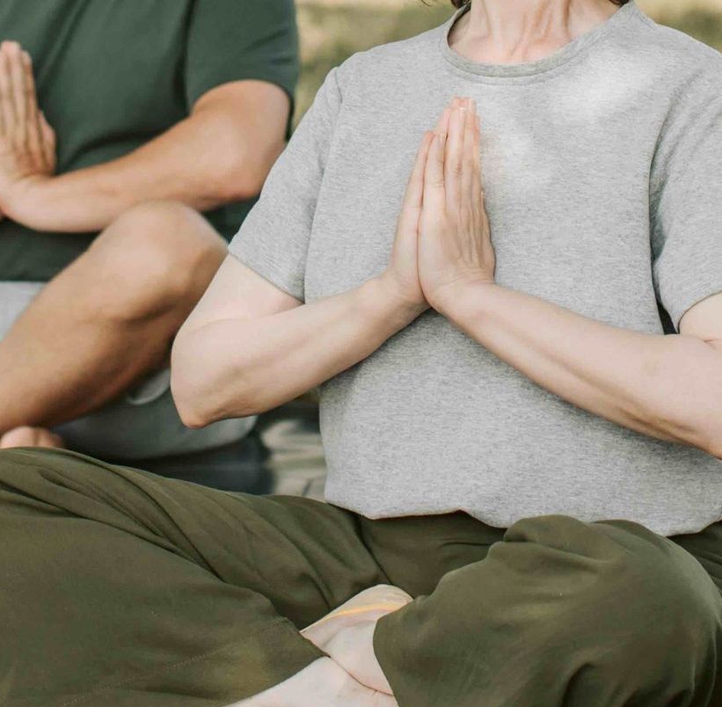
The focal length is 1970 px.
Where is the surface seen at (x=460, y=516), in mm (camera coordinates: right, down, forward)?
(142, 233, 2856)

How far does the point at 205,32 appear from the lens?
398cm

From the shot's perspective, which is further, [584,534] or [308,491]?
[308,491]

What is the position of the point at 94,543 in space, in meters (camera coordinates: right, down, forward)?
(-0.38, 0.27, 2.83)

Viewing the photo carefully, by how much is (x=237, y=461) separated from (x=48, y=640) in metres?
1.44

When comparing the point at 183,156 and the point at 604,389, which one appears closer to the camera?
the point at 604,389

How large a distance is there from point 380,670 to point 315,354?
1.46 ft

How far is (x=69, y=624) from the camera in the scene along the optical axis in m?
2.81

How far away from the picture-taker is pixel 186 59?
4.01 metres

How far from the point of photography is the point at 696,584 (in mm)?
2563

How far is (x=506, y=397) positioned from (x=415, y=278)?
0.22m

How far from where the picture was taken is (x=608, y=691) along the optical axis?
8.23 ft

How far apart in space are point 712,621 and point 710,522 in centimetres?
33

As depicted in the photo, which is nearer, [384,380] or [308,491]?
[384,380]

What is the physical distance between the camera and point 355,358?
2763 mm

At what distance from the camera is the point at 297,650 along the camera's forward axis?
9.15 feet

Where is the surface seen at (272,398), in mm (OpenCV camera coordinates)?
(-130, 66, 2891)

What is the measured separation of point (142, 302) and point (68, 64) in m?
0.63

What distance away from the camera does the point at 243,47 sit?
3.98 m

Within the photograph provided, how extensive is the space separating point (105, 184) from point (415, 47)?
1.14 meters

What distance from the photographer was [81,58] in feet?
13.2
